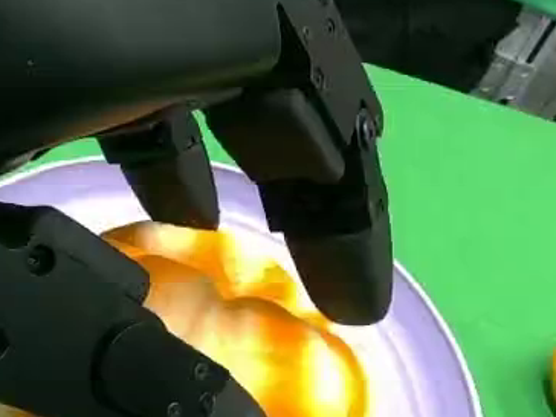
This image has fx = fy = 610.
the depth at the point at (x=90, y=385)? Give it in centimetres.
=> 9 centimetres
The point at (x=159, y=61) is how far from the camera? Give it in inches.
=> 3 inches
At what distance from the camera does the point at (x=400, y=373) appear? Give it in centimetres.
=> 24 centimetres
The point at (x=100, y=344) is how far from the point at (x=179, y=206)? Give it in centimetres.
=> 8 centimetres
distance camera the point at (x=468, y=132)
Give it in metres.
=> 0.48 metres
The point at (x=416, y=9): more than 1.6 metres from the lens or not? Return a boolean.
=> false
